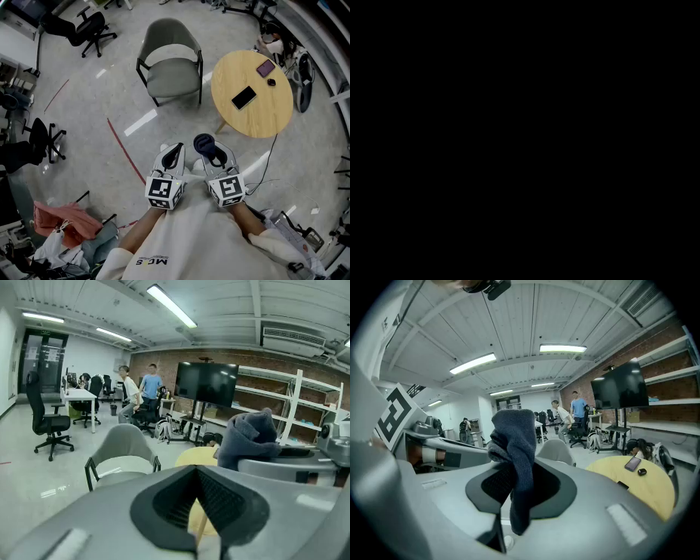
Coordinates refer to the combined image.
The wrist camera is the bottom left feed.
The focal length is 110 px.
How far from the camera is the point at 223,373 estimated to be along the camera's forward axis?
1511mm

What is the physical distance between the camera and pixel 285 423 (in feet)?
5.895

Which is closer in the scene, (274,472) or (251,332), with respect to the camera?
(274,472)

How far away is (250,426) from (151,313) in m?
3.237

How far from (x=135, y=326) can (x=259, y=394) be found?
3.990 meters

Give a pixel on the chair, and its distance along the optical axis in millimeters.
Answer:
[124, 450], 917 millimeters

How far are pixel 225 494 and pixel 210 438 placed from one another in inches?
61.46

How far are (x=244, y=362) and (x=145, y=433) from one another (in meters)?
2.917

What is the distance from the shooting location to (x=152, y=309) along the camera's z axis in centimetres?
171.8

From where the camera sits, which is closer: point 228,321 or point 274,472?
point 274,472

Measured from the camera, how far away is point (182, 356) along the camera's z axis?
3340 millimetres

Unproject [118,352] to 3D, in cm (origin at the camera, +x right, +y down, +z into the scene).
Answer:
(-267.5, -294.1, 448.0)

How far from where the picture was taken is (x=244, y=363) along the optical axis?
7.315ft

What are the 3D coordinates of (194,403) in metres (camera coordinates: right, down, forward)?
(0.348, -0.288, 2.037)

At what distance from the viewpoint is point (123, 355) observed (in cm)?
468.3

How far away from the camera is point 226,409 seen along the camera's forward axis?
252.4 centimetres

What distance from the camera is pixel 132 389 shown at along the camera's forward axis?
83.33 inches

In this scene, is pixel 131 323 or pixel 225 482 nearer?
pixel 225 482
